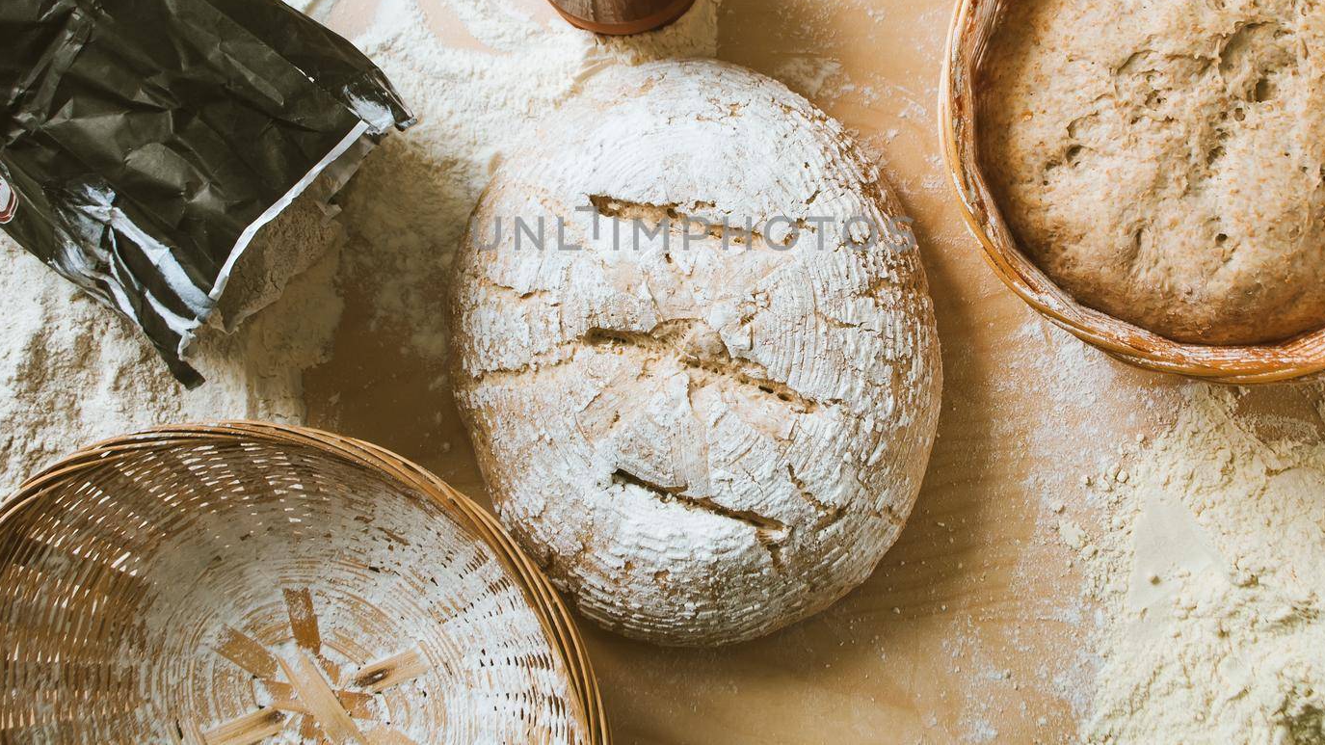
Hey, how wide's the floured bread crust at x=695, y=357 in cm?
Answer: 19.3
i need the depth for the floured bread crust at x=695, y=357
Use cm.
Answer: 48.0
